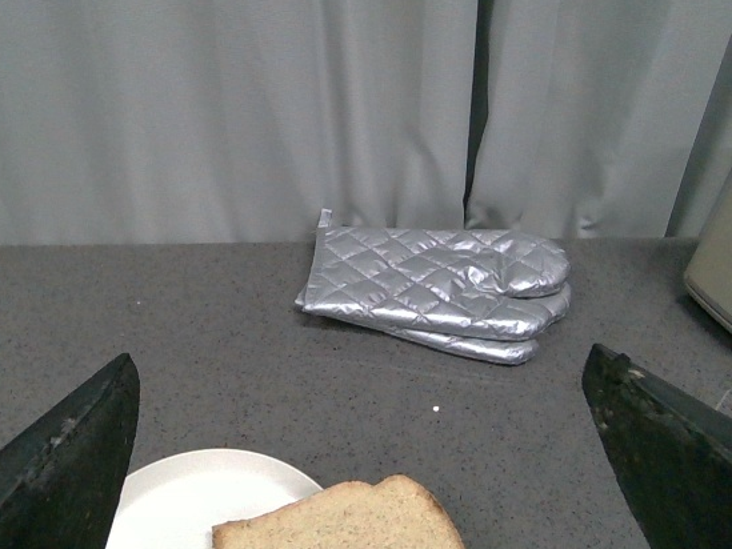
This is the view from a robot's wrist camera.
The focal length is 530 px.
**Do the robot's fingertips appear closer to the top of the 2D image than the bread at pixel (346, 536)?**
yes

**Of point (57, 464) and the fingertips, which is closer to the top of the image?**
the fingertips

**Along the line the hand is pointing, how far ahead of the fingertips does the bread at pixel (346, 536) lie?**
10 centimetres

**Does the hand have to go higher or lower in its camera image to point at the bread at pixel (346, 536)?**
down

